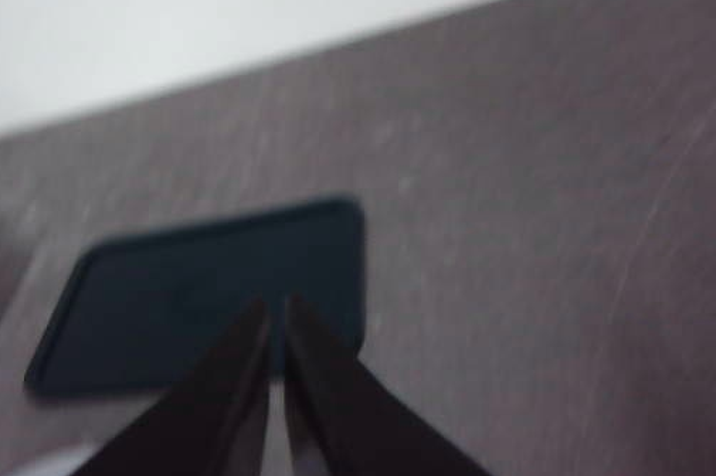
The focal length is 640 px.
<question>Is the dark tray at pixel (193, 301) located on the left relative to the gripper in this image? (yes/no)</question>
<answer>Yes.</answer>
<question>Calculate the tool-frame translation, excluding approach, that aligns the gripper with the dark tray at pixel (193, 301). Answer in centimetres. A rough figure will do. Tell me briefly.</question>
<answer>The gripper should go 6 centimetres left and 21 centimetres down.</answer>
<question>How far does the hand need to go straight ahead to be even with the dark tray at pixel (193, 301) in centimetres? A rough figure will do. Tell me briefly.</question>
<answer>About 32 centimetres, forward only.</answer>
